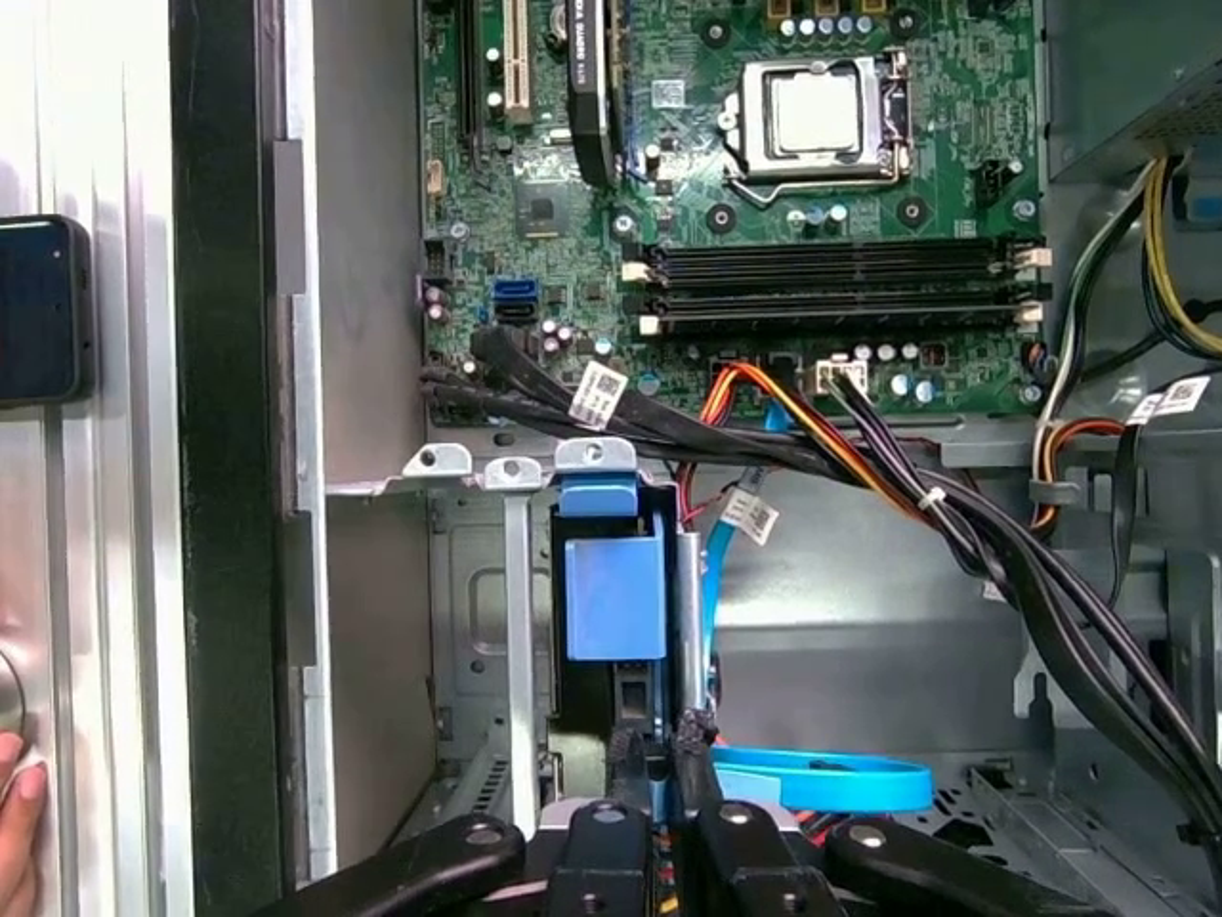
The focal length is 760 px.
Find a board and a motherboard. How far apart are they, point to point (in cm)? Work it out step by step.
Board: pixel (974, 65), depth ≈ 29.3 cm
Motherboard: pixel (676, 190), depth ≈ 29.9 cm
Difference in the image plane ≈ 12.6 cm
Depth difference = 29.9 − 29.3 = 0.6 cm
Straight-line distance = √(difference in the image plane² + depth difference²) = √(12.6² + 0.6²) = 12.6 cm
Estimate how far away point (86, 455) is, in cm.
33.0
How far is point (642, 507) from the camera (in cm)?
17.1
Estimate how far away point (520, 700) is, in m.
0.165
